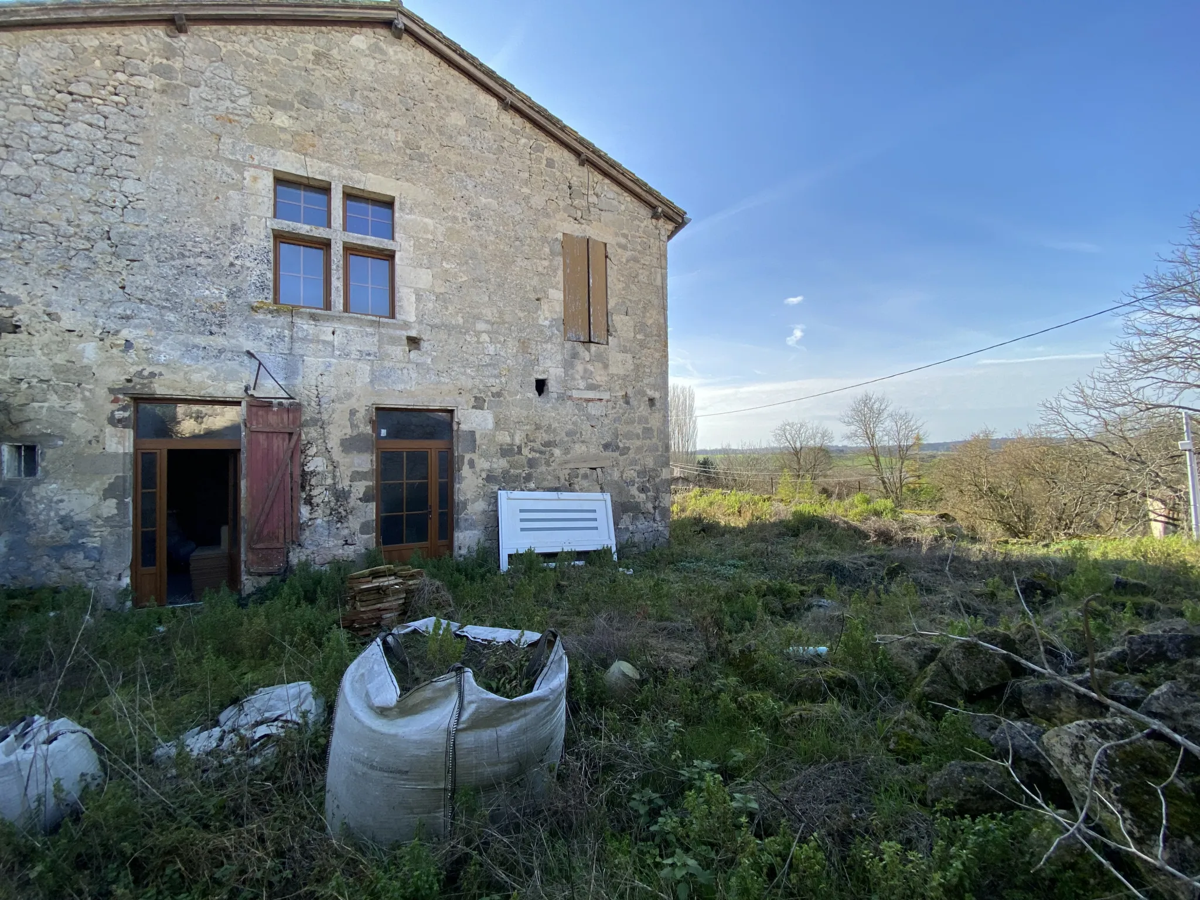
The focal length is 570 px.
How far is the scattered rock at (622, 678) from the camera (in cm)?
355.9
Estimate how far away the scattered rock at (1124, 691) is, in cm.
270.1
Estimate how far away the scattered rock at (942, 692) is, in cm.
327.1
